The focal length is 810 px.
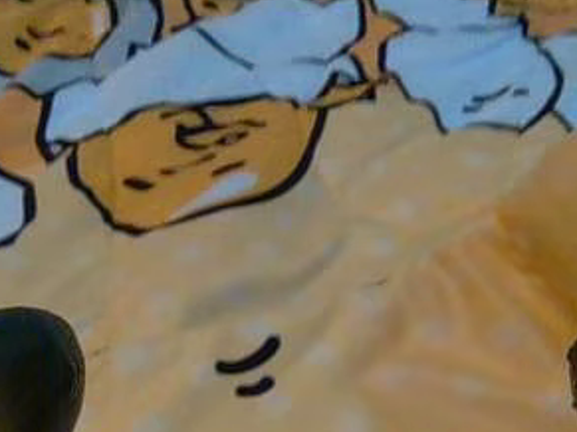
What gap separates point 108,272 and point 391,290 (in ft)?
0.367

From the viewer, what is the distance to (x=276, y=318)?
0.298 meters

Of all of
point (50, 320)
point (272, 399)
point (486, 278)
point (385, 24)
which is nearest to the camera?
point (50, 320)

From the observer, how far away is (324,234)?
343 mm

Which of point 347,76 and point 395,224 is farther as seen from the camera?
point 347,76

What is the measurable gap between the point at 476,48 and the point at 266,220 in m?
0.228

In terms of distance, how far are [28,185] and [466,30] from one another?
11.95 inches

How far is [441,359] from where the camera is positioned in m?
0.280

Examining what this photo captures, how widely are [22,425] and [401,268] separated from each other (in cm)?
25.3

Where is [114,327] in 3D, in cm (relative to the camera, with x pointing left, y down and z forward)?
(6.3, 4.1, 29.0)

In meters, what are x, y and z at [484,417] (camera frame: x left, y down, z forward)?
(-0.064, 0.066, 0.260)

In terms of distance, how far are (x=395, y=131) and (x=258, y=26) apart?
15.2 centimetres

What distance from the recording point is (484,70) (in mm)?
483

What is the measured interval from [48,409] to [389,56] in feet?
1.411

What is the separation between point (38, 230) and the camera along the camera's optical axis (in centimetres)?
34.0

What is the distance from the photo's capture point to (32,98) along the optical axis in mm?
439

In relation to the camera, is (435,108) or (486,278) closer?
(486,278)

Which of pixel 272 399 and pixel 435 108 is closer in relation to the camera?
pixel 272 399

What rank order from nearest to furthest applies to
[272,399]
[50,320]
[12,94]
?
[50,320]
[272,399]
[12,94]

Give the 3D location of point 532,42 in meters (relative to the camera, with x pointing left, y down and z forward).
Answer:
(-0.153, -0.108, 0.518)

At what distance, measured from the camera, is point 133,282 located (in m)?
0.312

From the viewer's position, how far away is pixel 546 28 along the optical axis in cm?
53.7

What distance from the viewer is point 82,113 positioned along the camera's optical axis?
426 millimetres
